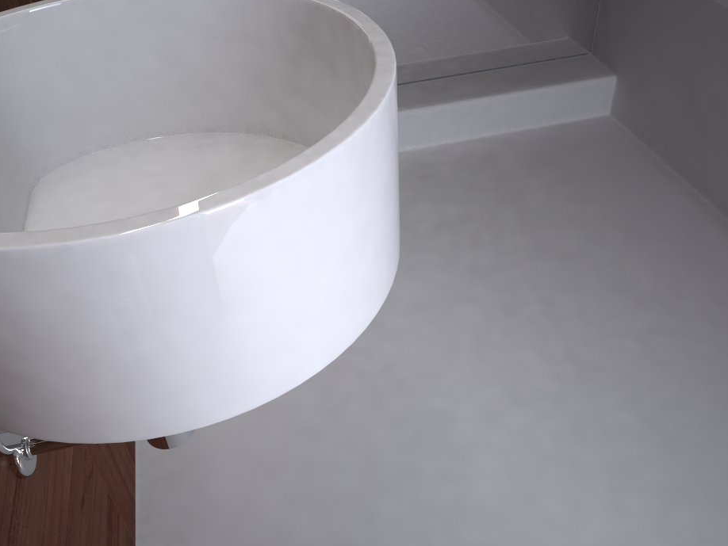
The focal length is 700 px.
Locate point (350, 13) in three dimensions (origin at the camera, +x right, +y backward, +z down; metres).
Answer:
(-0.01, -0.58, -0.21)

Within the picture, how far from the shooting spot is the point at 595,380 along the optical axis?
54.7 inches

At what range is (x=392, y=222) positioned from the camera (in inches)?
21.1

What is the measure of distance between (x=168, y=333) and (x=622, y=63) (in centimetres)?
199

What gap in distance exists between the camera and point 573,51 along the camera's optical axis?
2216mm

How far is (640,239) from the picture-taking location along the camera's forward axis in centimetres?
172

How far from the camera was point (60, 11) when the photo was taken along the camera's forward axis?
650 mm

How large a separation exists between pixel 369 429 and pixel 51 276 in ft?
3.32

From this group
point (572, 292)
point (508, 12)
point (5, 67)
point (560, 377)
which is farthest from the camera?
point (508, 12)

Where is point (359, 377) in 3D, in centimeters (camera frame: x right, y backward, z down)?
(-1, -142, 21)

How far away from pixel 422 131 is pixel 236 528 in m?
1.29

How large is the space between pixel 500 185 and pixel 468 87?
14.5 inches

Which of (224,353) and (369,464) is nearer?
(224,353)

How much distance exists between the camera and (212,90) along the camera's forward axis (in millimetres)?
729

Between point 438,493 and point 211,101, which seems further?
point 438,493

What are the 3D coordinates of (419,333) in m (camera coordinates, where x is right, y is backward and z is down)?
(0.12, -1.51, 0.13)

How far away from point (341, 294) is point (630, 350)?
112 cm

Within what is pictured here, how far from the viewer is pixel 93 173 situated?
708 mm

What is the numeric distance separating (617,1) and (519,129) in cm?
44

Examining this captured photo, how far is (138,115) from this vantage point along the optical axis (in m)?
0.74

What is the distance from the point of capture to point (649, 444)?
4.17ft

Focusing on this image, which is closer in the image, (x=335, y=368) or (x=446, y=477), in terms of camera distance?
(x=446, y=477)

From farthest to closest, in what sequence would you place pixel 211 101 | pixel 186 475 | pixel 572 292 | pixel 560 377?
1. pixel 572 292
2. pixel 560 377
3. pixel 186 475
4. pixel 211 101
